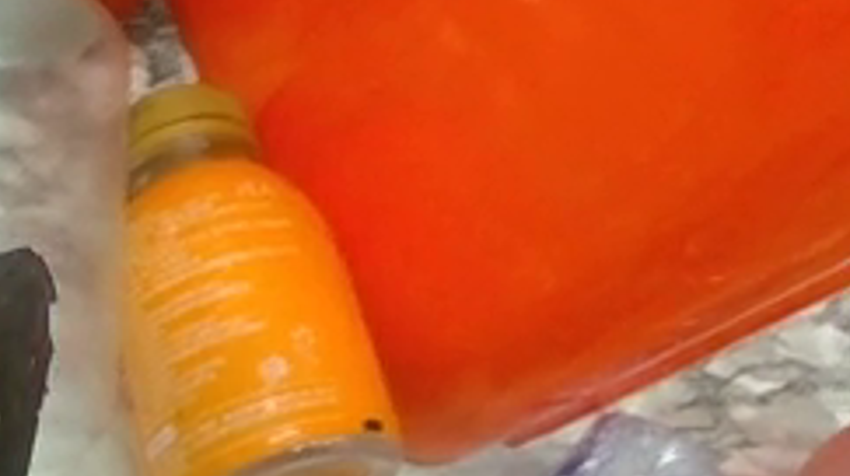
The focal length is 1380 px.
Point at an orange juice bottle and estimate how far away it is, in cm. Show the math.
Pixel: (253, 379)
Edge pixels: (128, 324), (352, 287)
Size in the image = √((352 − 128)² + (324 − 287)²) = 227 px
Actual size ≈ 5.6 cm
Distance from the camera = focal length × actual size / size in the image = 1380 × 5.6 / 227 = 34.0 cm
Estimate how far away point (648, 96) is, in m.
0.282
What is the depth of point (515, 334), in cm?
33.2
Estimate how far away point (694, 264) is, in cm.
29.1
